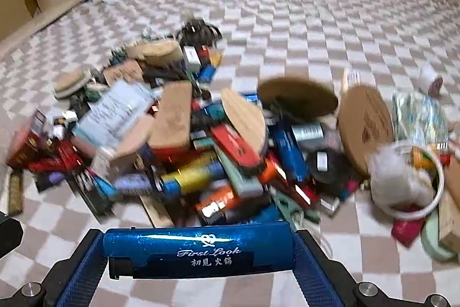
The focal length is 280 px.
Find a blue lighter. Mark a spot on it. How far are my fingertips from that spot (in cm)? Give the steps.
Where the fingertips would meet: pixel (201, 237), depth: about 12.9 cm
Blue lighter: pixel (197, 249), depth: about 10.1 cm
Forward = object depth - fingertip depth = 10.1 - 12.9 = -2.8 cm
Right of the fingertips: about -0.2 cm
Down from the fingertips: about -0.3 cm
Straight-line distance = sqrt(forward^2 + right^2 + down^2) = sqrt((-2.8)^2 + (-0.2)^2 + (-0.3)^2) = 2.8 cm
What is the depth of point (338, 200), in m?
0.240
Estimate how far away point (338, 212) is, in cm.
23.9
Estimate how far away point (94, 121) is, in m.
0.329
